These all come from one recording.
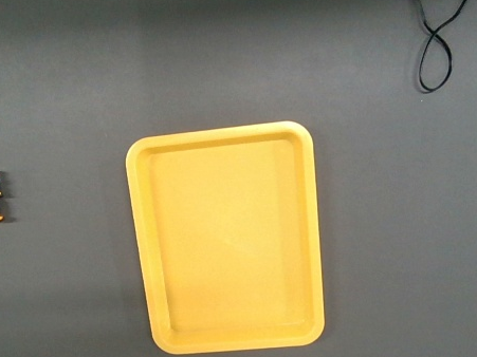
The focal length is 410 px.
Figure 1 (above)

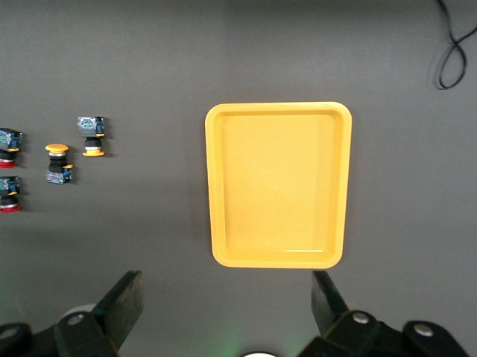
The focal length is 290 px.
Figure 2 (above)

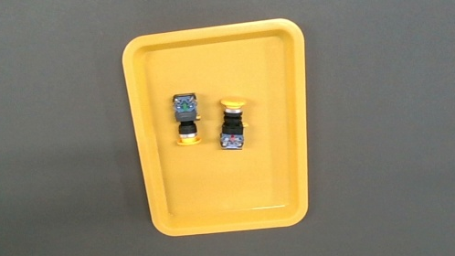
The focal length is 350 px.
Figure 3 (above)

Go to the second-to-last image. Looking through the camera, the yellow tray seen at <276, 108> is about 519 mm away.
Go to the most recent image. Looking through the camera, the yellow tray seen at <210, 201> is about 624 mm away.
